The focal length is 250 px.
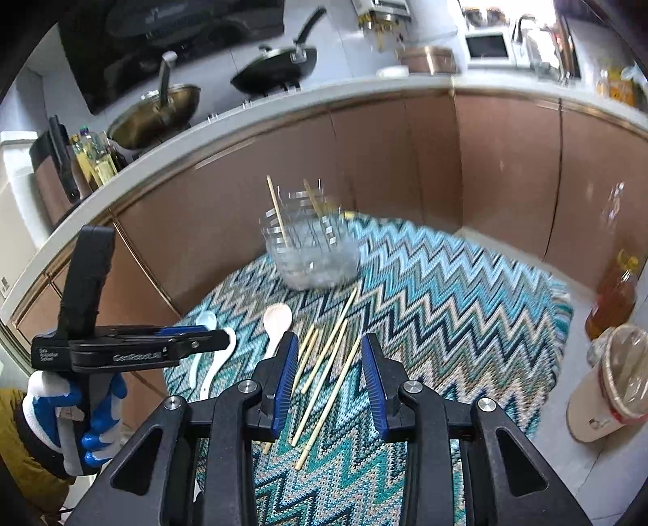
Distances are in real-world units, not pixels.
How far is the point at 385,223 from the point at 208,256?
1.376 feet

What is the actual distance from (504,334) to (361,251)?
1.033 ft

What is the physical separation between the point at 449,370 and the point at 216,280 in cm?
54.0

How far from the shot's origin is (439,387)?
0.246 metres

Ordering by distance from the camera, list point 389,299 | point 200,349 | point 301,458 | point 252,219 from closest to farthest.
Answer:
point 200,349 → point 301,458 → point 389,299 → point 252,219

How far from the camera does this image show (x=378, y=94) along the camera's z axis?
1.888ft

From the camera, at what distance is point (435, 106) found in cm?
69.5

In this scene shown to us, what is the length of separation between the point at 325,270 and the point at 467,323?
0.777ft

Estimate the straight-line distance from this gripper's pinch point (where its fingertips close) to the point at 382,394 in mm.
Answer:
55

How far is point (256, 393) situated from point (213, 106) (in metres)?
1.152

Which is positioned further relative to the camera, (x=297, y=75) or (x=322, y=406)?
(x=297, y=75)

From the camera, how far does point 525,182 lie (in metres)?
0.677

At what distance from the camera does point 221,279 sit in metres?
0.582

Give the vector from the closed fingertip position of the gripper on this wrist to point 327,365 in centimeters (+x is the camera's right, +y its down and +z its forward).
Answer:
(-0.4, 8.2, 18.2)

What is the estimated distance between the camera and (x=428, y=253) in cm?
43.6

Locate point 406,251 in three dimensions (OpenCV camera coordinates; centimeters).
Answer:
(14.7, -4.5, 45.9)

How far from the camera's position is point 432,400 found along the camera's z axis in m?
0.071

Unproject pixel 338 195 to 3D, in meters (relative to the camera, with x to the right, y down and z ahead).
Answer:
(0.024, -0.220, 0.662)

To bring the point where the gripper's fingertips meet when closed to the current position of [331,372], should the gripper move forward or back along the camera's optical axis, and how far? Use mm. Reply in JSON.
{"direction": "forward", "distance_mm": 178}

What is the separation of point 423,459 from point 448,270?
15.34 inches

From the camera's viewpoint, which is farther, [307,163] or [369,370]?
[307,163]

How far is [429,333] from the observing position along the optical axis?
31.0 cm

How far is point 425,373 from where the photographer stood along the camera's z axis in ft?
0.875

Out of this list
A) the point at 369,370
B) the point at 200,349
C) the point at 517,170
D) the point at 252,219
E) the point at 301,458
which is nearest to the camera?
the point at 369,370

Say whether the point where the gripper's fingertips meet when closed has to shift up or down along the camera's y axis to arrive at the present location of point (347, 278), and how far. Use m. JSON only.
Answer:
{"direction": "up", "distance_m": 0.032}

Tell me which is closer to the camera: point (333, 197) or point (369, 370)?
point (369, 370)

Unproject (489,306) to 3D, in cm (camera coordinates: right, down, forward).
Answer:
(23.3, 4.5, 30.8)
